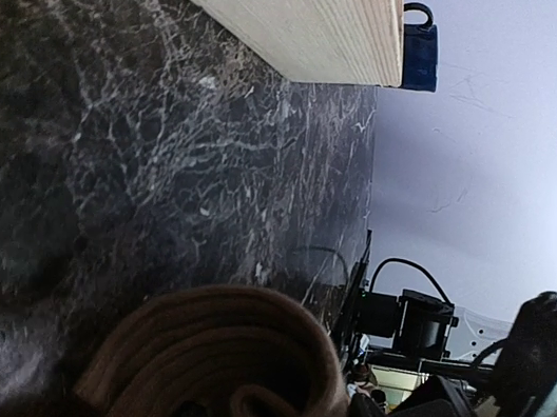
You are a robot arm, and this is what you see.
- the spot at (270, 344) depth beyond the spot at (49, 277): 3.4 cm
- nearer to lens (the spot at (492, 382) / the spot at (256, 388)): The spot at (256, 388)
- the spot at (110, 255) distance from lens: 7.6 cm
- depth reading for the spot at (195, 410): 7.7 cm
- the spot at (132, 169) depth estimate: 8.0 cm
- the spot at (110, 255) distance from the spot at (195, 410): 4.3 cm
